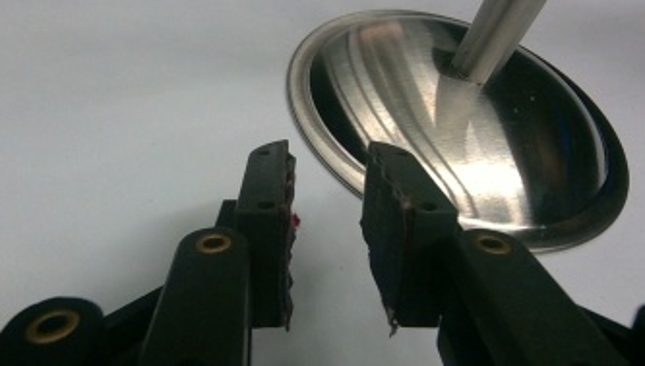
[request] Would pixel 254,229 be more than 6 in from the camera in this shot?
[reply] nope
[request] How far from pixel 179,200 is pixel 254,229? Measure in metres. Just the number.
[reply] 0.067
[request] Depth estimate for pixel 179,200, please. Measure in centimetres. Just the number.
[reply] 13.2
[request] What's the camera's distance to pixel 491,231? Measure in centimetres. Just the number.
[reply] 7.6
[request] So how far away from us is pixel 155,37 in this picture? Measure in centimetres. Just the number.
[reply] 18.1
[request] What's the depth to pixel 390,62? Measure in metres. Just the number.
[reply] 0.193
